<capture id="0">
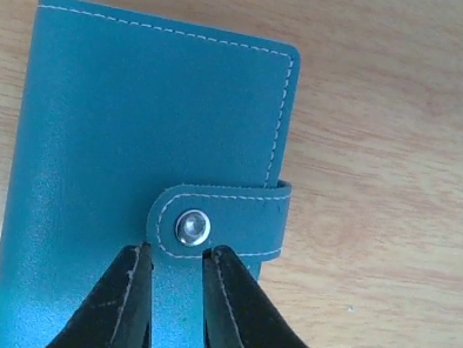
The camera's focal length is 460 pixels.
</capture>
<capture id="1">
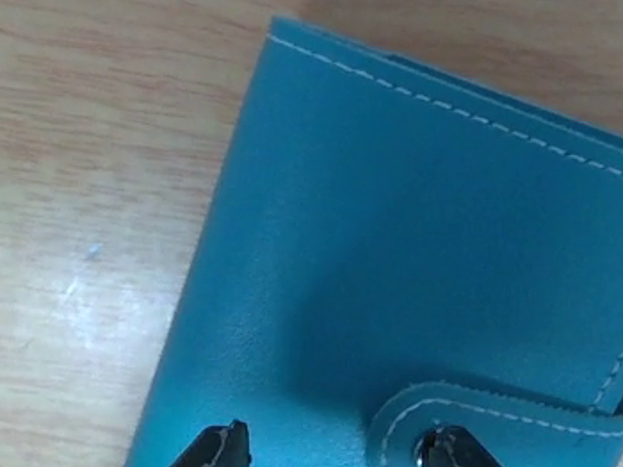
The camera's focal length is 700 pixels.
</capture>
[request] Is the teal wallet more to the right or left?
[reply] Right.
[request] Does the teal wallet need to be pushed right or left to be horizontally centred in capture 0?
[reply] Right.
